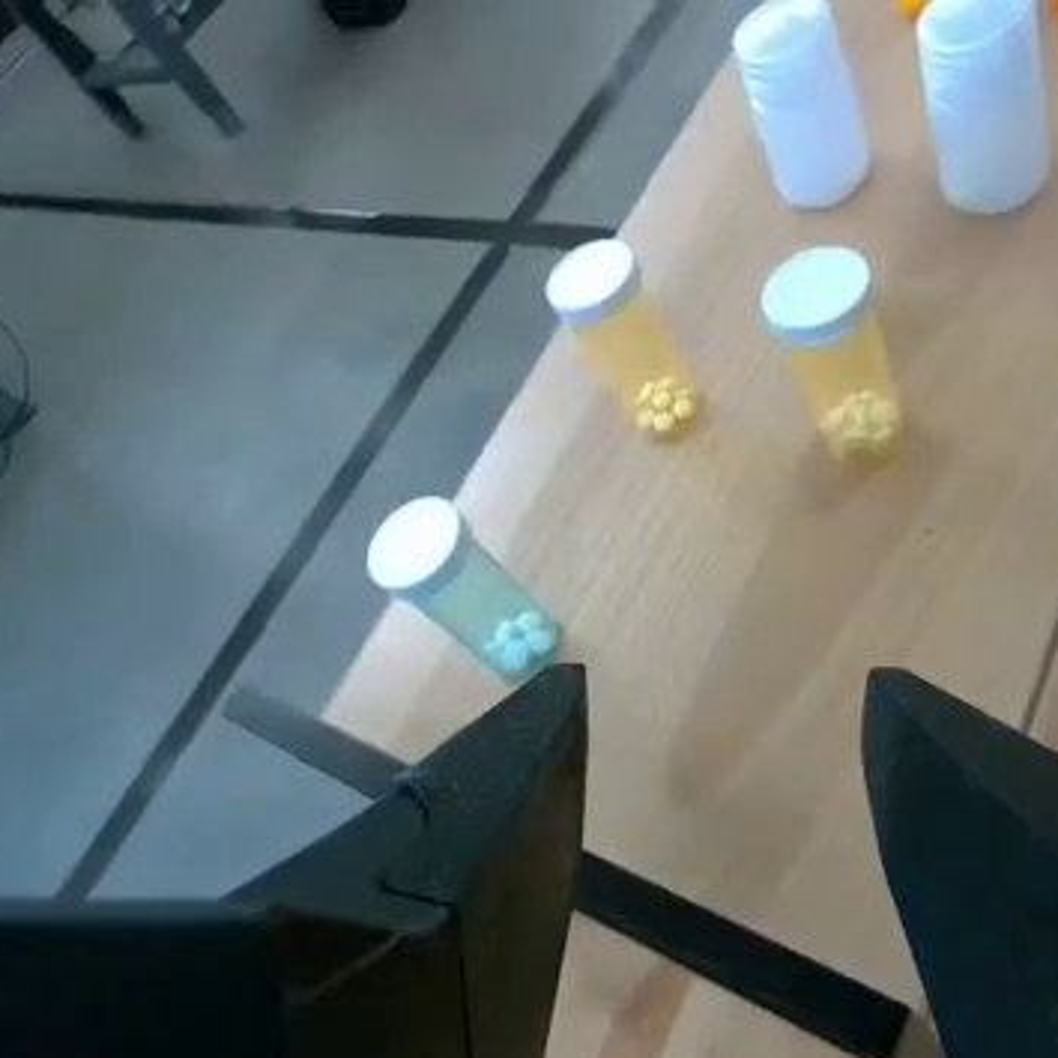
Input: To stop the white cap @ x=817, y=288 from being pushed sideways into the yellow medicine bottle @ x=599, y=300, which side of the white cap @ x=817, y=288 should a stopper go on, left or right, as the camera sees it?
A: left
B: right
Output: A
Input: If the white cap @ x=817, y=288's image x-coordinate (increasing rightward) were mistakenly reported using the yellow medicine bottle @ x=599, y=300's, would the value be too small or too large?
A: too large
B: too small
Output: B
